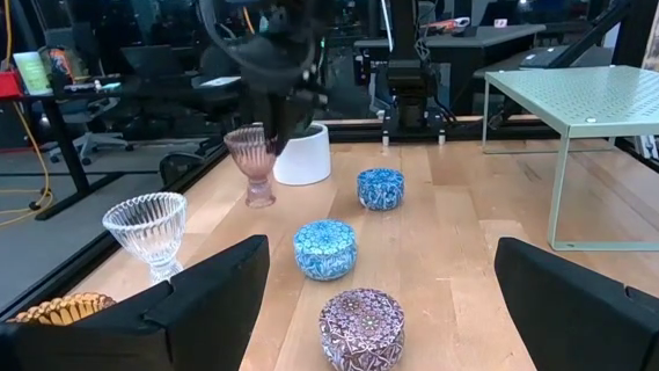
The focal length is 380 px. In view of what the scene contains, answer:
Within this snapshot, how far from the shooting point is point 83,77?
90.62 inches

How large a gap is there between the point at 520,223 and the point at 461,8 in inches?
49.13

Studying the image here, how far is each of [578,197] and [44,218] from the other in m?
2.960

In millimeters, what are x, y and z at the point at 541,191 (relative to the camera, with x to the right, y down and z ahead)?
(295, 9, 507)

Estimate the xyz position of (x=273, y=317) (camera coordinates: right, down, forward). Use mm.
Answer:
(-49, 117, 335)

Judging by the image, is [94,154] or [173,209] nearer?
[173,209]

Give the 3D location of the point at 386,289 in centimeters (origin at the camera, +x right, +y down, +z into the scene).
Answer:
(5.5, 9.9, 35.6)

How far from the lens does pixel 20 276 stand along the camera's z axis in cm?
187.8

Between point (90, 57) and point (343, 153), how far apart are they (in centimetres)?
280.5

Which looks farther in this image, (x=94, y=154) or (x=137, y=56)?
(x=94, y=154)

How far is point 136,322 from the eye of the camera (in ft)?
0.195

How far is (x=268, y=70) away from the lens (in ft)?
1.157

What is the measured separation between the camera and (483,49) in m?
1.042

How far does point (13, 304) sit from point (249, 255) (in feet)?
1.257

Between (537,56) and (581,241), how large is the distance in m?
0.923

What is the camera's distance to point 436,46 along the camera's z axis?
1088mm

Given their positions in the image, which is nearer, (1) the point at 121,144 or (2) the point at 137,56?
(2) the point at 137,56

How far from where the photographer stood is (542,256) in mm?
88

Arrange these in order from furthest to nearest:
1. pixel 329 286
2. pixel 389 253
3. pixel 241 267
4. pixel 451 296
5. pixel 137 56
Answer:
pixel 137 56 > pixel 389 253 > pixel 329 286 > pixel 451 296 > pixel 241 267

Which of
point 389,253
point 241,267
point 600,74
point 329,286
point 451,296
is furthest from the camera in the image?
point 600,74

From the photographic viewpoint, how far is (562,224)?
16.92 inches

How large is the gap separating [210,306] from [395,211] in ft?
1.413

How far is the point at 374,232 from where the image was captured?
1.471 feet
